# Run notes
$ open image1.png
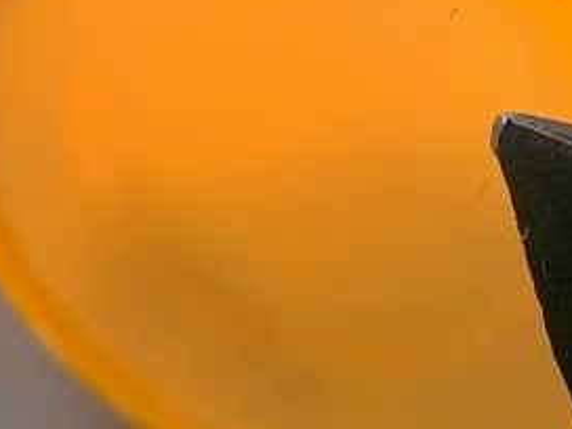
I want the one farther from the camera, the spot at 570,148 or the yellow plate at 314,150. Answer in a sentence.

From the camera's viewpoint, the farther of the spot at 570,148 and the yellow plate at 314,150 is the yellow plate at 314,150.

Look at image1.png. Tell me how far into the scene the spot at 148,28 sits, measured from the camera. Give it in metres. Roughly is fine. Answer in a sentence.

Measured from the camera, the spot at 148,28 is 0.22 m away.

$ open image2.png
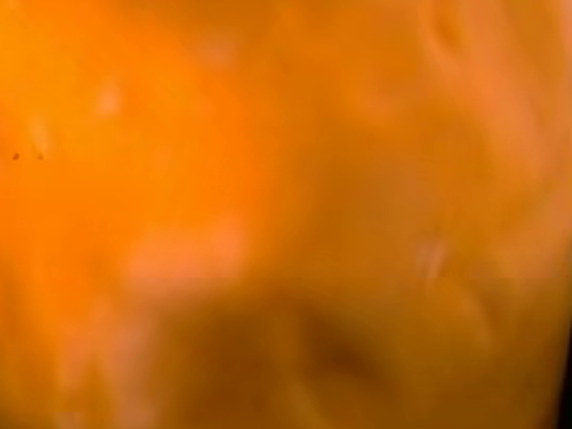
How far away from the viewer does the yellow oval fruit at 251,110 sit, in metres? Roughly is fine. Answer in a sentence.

The distance from the camera to the yellow oval fruit at 251,110 is 0.06 m.

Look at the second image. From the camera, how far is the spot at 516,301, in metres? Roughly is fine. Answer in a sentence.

Measured from the camera, the spot at 516,301 is 0.07 m away.

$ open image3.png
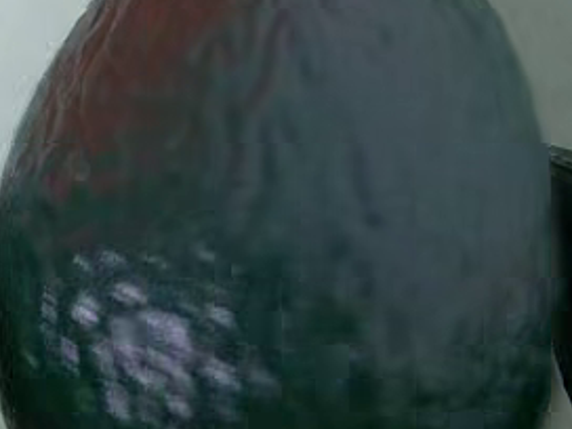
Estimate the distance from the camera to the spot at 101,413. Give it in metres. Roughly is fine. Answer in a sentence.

As far as I can tell, the spot at 101,413 is 0.07 m from the camera.

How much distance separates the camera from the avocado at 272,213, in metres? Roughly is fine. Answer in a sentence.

Looking through the camera, the avocado at 272,213 is about 0.07 m away.

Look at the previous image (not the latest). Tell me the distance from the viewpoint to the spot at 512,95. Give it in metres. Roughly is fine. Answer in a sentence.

Measured from the camera, the spot at 512,95 is 0.07 m away.

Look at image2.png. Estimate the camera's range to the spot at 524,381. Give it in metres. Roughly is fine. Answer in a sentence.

The distance from the camera to the spot at 524,381 is 0.07 m.

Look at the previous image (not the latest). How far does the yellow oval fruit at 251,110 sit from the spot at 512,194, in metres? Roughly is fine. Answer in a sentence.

A string stretched from the spot at 512,194 to the yellow oval fruit at 251,110 would measure 0.02 m.

